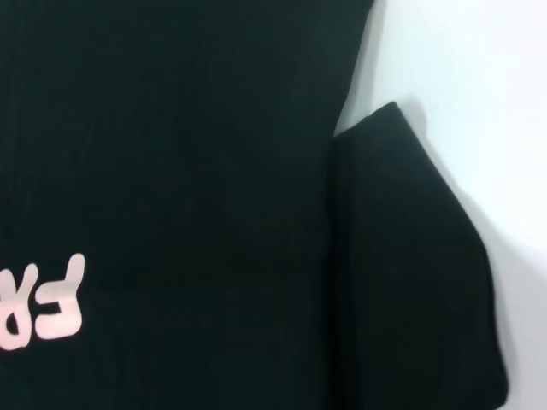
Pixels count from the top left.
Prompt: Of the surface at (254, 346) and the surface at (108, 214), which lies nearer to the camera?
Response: surface at (254, 346)

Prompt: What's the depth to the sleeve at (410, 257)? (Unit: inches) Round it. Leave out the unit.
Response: 8

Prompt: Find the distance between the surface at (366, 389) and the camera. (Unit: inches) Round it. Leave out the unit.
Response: 8

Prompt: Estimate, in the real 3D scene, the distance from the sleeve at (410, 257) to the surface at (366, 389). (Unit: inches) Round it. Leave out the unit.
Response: 2

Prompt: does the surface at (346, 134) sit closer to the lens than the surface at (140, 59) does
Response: yes

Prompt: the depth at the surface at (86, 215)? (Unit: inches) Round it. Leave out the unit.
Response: 12

